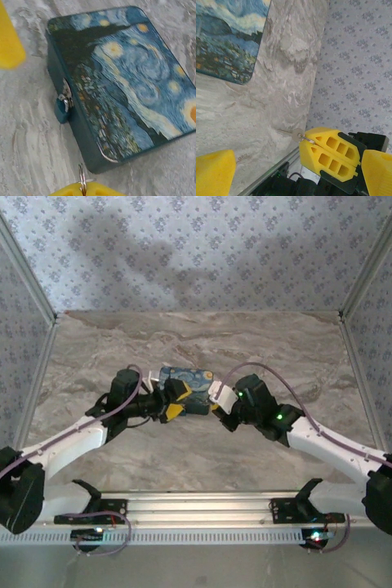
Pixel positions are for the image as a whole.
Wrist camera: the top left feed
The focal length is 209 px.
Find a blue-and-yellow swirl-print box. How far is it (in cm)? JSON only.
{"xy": [135, 77], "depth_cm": 21.5}
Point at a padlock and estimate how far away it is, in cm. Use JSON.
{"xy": [63, 105], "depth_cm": 23.8}
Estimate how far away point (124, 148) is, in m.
0.181
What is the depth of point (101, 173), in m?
0.244
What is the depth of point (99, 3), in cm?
36.9
